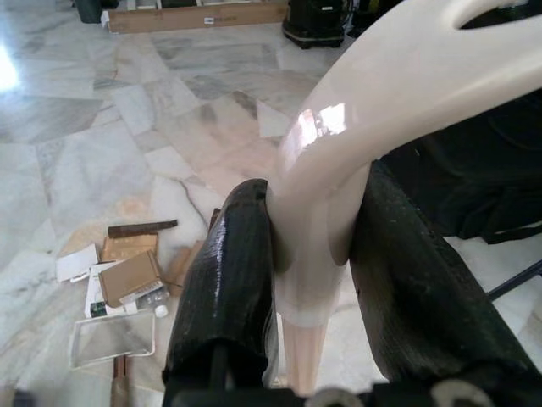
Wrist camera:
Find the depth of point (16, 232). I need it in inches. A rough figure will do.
Maybe 36 inches.

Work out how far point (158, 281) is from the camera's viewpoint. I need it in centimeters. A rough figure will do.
75 centimeters or so.

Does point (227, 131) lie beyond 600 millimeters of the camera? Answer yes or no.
Yes

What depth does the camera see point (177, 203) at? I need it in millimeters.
Roughly 1002 millimeters.

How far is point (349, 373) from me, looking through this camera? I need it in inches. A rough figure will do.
I'd say 28 inches.

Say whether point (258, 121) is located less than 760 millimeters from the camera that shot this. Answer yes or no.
No

